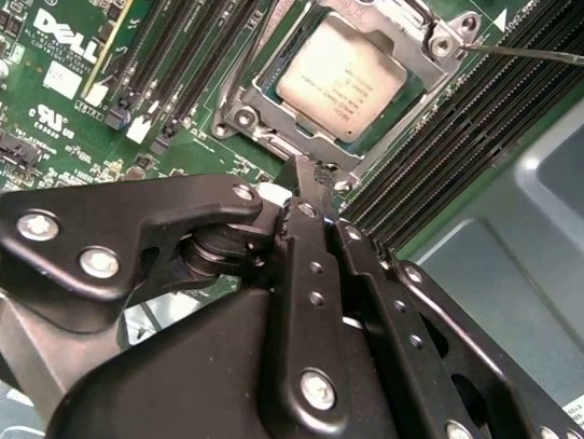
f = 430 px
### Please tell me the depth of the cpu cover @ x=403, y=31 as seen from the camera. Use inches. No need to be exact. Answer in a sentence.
The distance between the lens and the cpu cover @ x=403, y=31 is 6 in.

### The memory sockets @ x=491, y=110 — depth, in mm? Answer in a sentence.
The distance from the camera to the memory sockets @ x=491, y=110 is 188 mm.

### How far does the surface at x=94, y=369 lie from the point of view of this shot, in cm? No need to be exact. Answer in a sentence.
The z-distance from the camera to the surface at x=94, y=369 is 6 cm.

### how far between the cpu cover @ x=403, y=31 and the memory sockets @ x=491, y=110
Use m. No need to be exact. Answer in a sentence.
The distance separating the cpu cover @ x=403, y=31 and the memory sockets @ x=491, y=110 is roughly 0.06 m.

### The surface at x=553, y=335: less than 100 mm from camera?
No.

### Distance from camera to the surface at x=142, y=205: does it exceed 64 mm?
Yes.

